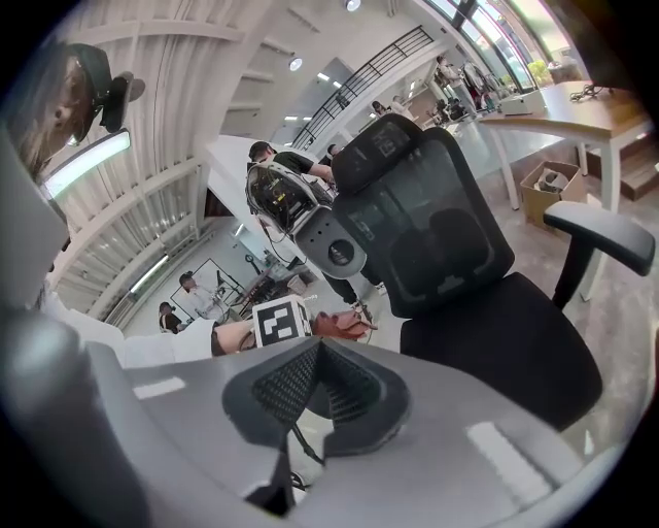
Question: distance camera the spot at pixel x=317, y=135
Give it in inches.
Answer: 201.8 in or so.

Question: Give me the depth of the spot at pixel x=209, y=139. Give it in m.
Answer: 1.540 m, roughly.

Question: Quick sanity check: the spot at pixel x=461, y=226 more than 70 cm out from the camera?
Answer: Nope.

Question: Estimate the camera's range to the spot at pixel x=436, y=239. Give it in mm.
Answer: It's 441 mm away.

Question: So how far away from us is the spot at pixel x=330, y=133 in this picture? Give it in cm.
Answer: Around 487.9 cm.

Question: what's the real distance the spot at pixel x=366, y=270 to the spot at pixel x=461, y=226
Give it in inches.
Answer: ~34.8 in

